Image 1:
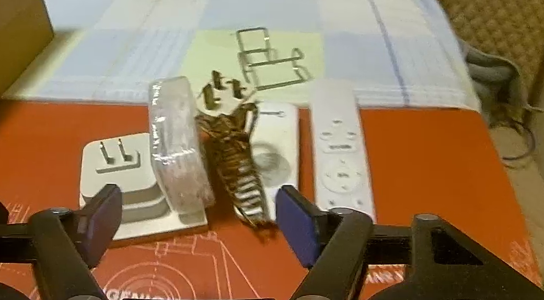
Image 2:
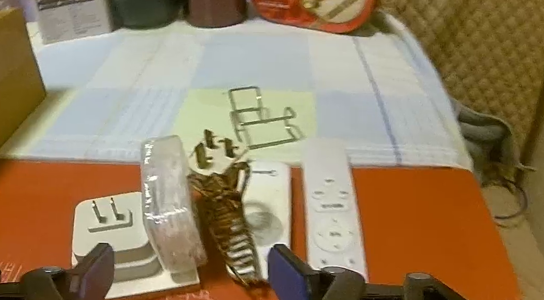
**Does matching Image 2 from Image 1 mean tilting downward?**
no

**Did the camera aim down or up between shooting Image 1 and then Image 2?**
up

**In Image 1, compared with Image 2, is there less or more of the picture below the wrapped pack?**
more

